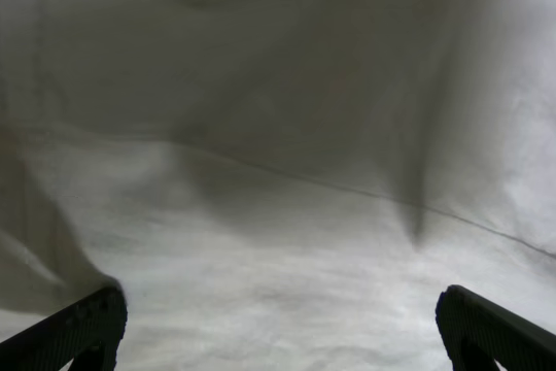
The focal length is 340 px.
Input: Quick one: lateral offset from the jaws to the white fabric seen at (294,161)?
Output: right: 0.4 cm
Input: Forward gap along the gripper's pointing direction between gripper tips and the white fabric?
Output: 1.6 cm
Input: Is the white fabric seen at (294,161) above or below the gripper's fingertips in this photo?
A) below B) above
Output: B
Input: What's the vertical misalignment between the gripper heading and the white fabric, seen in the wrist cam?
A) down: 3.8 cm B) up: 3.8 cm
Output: B
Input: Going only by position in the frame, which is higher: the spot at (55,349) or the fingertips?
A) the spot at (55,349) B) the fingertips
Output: B
